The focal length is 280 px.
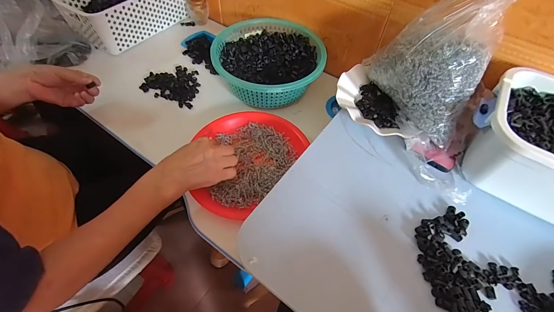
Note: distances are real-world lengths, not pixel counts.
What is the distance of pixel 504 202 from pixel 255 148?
1.362 feet

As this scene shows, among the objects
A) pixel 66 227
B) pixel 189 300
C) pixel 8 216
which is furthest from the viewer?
pixel 189 300

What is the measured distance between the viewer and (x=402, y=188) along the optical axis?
43.4 centimetres

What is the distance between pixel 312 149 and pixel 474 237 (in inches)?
10.27

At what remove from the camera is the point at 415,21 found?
46.3cm

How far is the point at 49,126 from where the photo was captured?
1.140 meters

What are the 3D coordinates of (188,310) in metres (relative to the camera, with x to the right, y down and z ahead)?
(-0.292, 0.509, 0.909)

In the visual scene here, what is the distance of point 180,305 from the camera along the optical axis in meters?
0.913

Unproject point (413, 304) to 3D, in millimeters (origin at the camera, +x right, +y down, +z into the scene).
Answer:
(169, 184, 341)

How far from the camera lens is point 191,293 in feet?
3.082

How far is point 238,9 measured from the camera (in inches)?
28.27

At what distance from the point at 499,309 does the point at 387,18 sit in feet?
1.606

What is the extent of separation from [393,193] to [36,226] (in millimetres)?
574

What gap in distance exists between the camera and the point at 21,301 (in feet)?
1.047

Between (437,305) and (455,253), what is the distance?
0.075m

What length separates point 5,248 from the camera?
0.317m

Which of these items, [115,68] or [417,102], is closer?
[417,102]

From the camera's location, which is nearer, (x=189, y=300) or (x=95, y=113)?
(x=95, y=113)

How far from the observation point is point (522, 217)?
1.356 ft

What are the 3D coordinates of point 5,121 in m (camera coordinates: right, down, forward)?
(-1.196, -0.151, 1.214)

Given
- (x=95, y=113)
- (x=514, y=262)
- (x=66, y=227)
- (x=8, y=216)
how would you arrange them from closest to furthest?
(x=514, y=262)
(x=8, y=216)
(x=66, y=227)
(x=95, y=113)

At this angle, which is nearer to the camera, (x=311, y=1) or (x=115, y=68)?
(x=311, y=1)

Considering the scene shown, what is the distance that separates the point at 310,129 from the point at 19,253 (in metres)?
0.487
